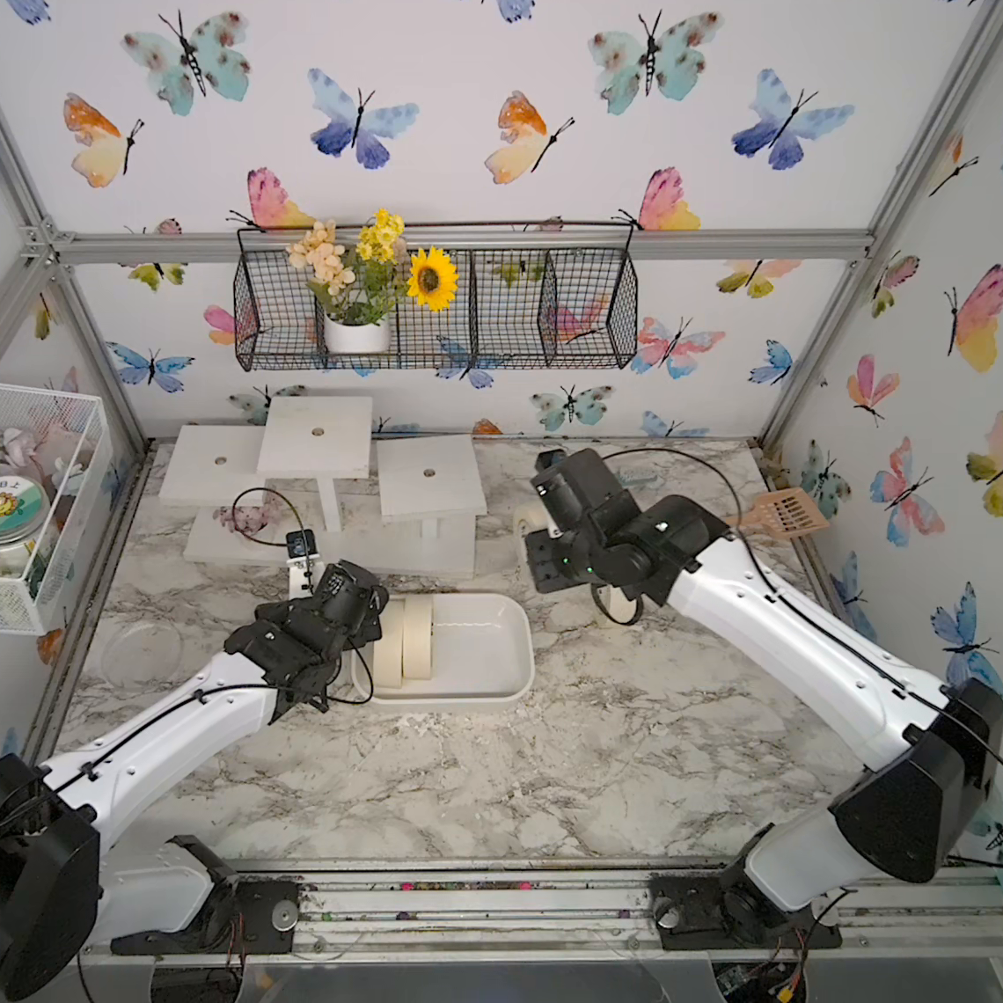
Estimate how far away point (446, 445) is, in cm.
101.3
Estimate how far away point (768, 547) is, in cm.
108.5
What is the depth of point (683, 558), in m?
0.515
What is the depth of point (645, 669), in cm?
95.3
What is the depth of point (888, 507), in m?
0.956
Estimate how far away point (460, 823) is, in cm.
82.3
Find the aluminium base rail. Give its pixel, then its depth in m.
(908, 918), 0.758 m
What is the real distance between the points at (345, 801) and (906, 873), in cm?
58.9
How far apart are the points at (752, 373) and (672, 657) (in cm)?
53.6
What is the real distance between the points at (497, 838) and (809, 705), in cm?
46.2
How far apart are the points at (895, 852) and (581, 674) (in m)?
0.502
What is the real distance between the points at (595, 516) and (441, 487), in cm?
39.5
